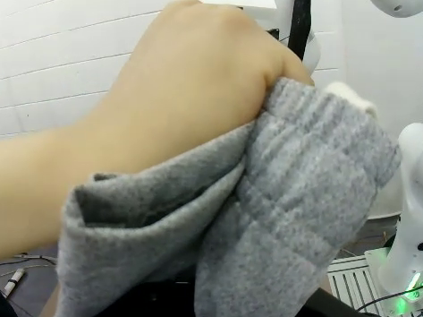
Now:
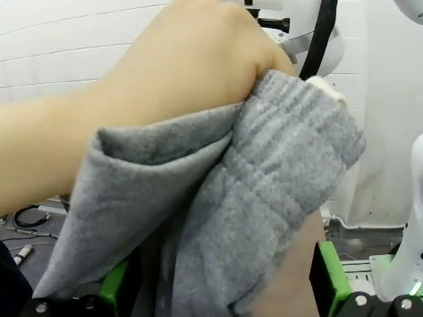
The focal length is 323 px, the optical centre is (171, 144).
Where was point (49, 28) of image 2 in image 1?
[22, 48]
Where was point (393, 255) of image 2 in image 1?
[388, 248]
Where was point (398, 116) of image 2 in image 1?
[379, 107]
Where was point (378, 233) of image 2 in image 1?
[370, 224]
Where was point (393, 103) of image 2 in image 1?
[373, 94]
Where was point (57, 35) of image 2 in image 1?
[31, 54]
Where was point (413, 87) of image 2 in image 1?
[392, 76]
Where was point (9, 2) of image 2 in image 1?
out of view
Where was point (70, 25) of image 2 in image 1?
[43, 44]
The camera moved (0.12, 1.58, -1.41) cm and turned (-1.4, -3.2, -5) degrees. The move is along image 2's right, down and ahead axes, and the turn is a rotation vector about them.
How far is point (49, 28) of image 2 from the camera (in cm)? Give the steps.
In image 1: (22, 48)
Lens distortion: too large to triangulate
Depth ≈ 184.8 cm
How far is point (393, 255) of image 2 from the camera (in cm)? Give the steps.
In image 1: (388, 248)
Lens distortion: too large to triangulate
Depth ≈ 73.3 cm
